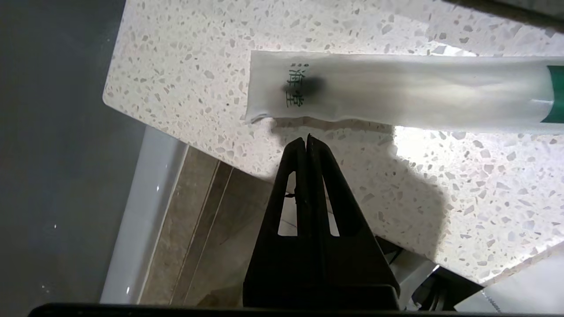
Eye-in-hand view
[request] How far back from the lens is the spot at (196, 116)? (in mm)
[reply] 178 mm
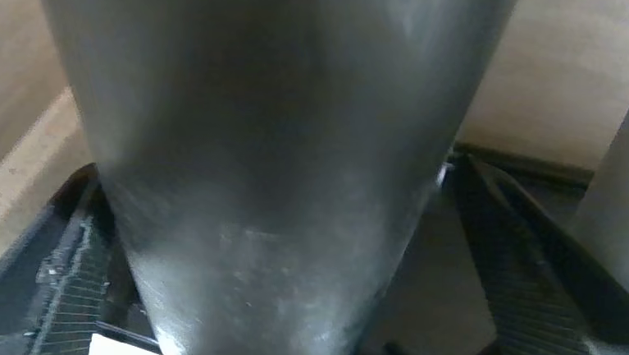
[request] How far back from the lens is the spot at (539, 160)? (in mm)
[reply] 208 mm
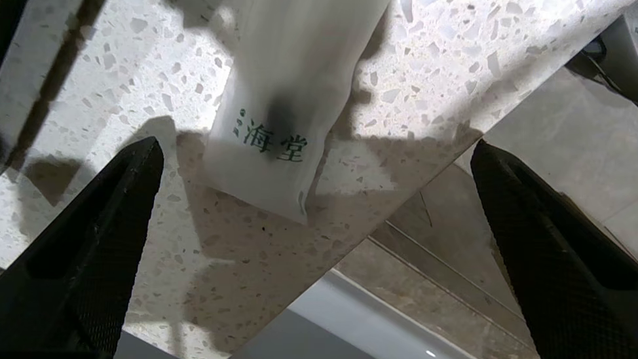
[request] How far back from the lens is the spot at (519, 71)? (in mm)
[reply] 133 mm
